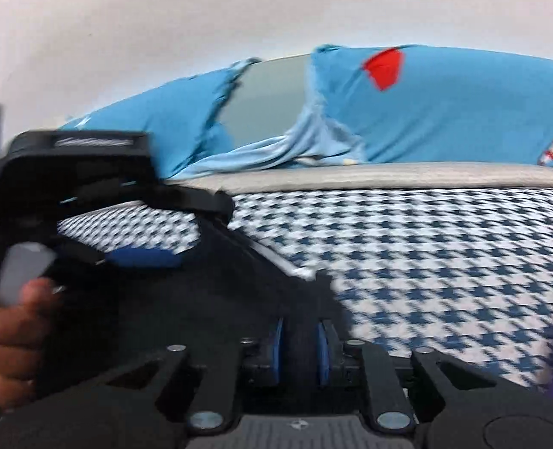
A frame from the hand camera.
At what distance from the camera does pixel [172, 196] appear? Reply in plain English.
Pixel [172, 196] sits about 0.193 m away.
If you stretched a string from pixel [172, 196] straight to pixel [422, 370], how long would it be? Reply in plain English.
It comes to 0.170 m.
Find the real distance, not the image one, between pixel [422, 153] and pixel [284, 88]. Reply in plain English.
They're about 0.207 m apart.
Camera-to-pixel [284, 88] range? Reply in plain English.
Depth: 0.417 m.
Can you tell me whether pixel [132, 76] or pixel [231, 33] is closer to the camera? Reply in plain English.
Pixel [231, 33] is closest.
Depth of pixel [422, 370] from the viewer? Reply in plain English.
Estimated at 0.070 m.
